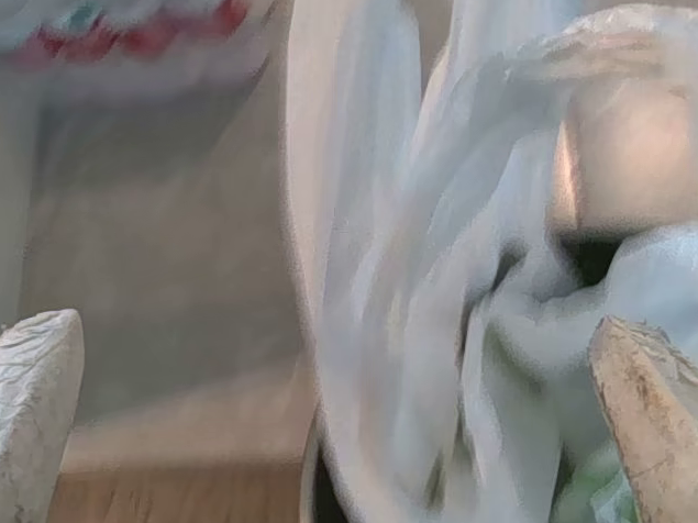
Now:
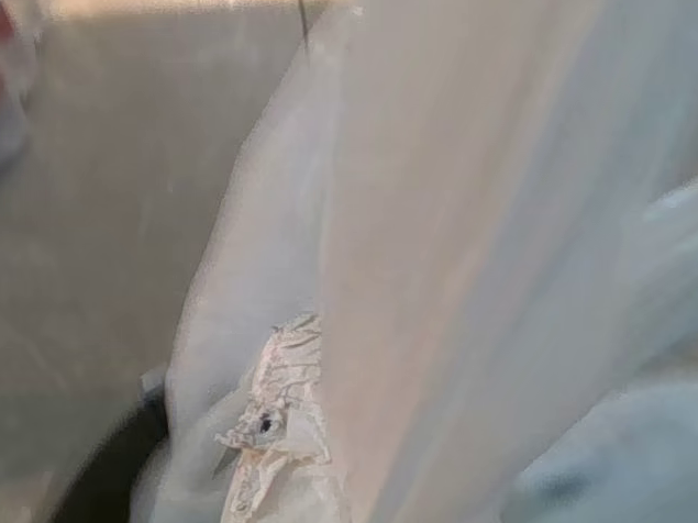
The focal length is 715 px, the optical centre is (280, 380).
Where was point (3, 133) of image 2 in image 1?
[246, 53]
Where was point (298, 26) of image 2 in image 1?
out of view
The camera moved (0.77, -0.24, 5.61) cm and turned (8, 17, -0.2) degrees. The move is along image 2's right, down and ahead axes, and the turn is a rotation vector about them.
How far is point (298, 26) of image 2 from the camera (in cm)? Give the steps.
In image 1: out of view, so can't triangulate
Estimated depth ≈ 69.5 cm
